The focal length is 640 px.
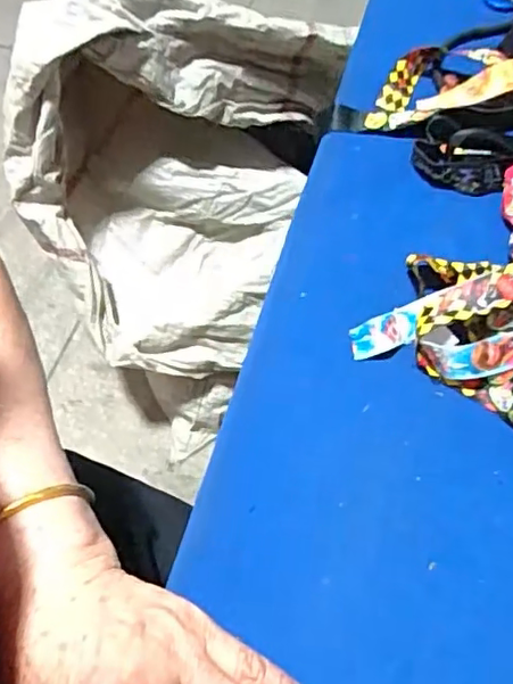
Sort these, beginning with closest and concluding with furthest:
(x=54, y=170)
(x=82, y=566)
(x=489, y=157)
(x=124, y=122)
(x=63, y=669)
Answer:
(x=63, y=669) → (x=82, y=566) → (x=489, y=157) → (x=54, y=170) → (x=124, y=122)

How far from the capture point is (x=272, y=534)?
32.6cm

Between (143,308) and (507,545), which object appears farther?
(143,308)

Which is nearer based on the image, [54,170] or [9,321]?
[9,321]

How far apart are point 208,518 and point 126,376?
919mm

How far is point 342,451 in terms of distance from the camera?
0.344 metres

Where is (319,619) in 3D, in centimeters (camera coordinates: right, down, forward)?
(3.1, 13.9, 30.1)

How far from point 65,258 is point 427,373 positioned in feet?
2.335

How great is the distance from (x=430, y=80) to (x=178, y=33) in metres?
0.478

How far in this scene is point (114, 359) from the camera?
0.981m

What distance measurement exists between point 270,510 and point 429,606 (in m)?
0.094

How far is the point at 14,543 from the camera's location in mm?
290

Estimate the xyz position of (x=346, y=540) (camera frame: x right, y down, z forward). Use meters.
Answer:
(0.047, 0.105, 0.321)

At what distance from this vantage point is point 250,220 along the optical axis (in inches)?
39.90

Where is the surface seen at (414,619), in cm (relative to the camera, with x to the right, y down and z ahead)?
(7.8, 13.8, 29.7)

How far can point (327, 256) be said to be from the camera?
0.410 m

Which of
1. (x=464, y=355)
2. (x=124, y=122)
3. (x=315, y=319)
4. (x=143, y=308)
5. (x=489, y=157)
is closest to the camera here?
(x=464, y=355)

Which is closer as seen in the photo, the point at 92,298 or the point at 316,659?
the point at 316,659

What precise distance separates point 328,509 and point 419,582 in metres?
0.059

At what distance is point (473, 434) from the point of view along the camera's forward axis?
0.342 m

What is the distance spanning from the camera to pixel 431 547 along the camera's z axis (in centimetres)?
31.4

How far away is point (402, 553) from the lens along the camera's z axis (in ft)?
1.030

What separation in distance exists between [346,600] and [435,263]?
0.208 metres
